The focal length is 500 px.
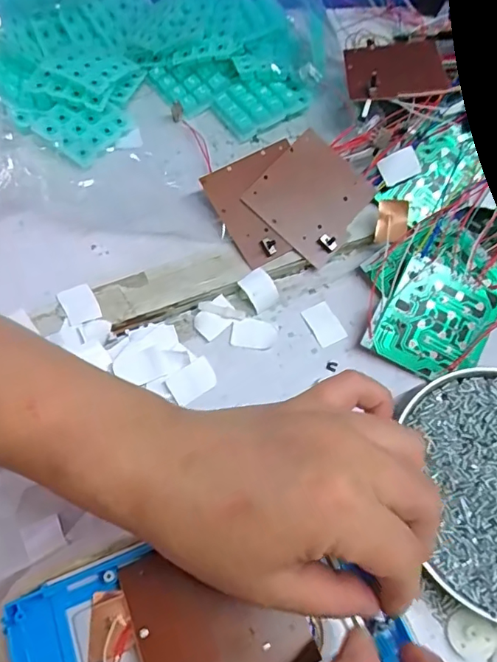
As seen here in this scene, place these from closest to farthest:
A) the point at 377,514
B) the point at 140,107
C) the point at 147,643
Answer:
the point at 377,514 → the point at 147,643 → the point at 140,107

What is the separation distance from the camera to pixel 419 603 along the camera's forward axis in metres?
0.272

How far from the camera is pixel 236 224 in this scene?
34.7 cm

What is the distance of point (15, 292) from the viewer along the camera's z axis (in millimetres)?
327

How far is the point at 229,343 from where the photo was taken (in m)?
0.330

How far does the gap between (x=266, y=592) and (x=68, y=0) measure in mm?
431

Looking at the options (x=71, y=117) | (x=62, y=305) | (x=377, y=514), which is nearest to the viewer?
(x=377, y=514)

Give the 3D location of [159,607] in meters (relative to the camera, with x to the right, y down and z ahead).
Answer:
(-0.040, 0.125, 0.227)

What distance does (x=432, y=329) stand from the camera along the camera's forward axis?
327 millimetres

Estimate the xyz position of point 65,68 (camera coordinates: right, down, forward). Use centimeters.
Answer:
(-13.6, -19.4, 37.3)

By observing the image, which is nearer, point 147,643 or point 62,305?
point 147,643

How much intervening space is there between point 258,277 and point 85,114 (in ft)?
0.602

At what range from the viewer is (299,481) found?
0.181 metres

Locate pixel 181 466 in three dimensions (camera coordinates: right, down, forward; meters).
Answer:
(-0.026, 0.051, 0.191)

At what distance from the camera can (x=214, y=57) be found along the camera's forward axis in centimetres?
39.5

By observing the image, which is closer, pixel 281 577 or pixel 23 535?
pixel 281 577

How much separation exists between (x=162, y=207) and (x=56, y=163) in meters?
0.084

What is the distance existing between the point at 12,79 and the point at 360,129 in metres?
0.264

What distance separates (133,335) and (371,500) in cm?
19.2

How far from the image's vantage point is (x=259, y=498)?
179mm

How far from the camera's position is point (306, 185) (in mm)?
356
